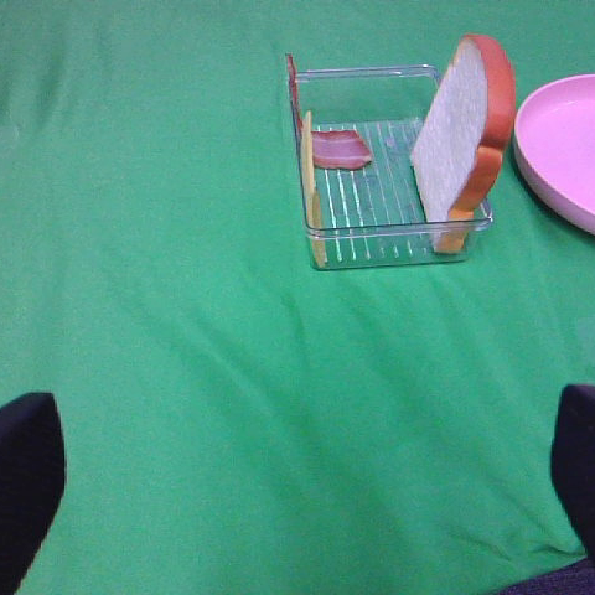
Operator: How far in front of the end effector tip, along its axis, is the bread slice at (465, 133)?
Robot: 32.0 centimeters
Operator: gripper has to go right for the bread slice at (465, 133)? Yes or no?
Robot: yes
